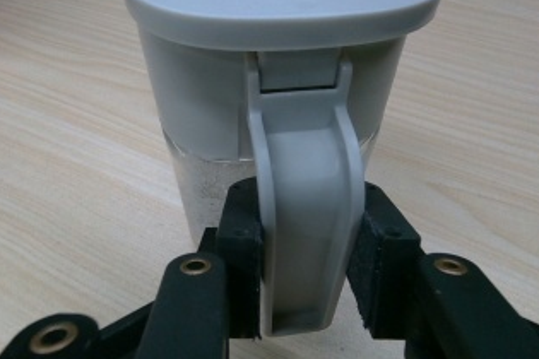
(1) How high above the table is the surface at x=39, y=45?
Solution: 0.0cm
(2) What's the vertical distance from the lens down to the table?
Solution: 14.6cm
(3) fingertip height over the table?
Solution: 5.5cm
